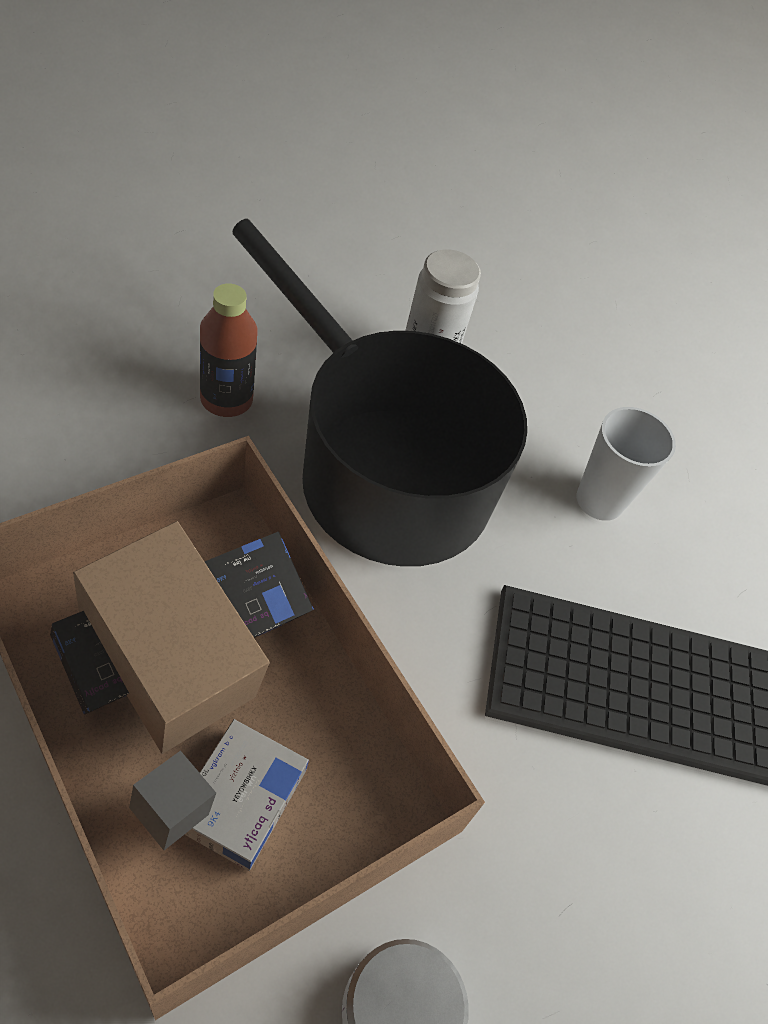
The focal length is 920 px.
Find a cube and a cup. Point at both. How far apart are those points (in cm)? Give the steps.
Cube: pixel (171, 800), depth ≈ 64.1 cm
Cup: pixel (618, 473), depth ≈ 87.1 cm
Offset in the image plane ≈ 43.9 cm
Depth offset = 87.1 − 64.1 = 23.0 cm
Straight-line distance = √(offset in the image plane² + depth offset²) = √(43.9² + 23.0²) = 49.6 cm
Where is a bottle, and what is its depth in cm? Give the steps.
Pixel: (227, 353)
Opposite edges: (200, 350), (255, 350)
Size in pixels = 255 − 200 = 55 px
True size ≈ 5.2 cm
Distance from the camera = focal length × true size ÷ size in pixels = 920 × 5.2 ÷ 55 = 87.0 cm
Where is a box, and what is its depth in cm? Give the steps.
Pixel: (170, 634)
Opposite edges: (120, 549), (221, 717)
Size in pixels = √((221 − 120)² + (717 − 549)²) = 196 px
True size ≈ 14.8 cm
Distance from the camera = focal length × true size ÷ size in pixels = 920 × 14.8 ÷ 196 = 69.5 cm
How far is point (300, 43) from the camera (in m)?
1.374
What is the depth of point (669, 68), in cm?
151.1
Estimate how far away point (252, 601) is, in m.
0.740
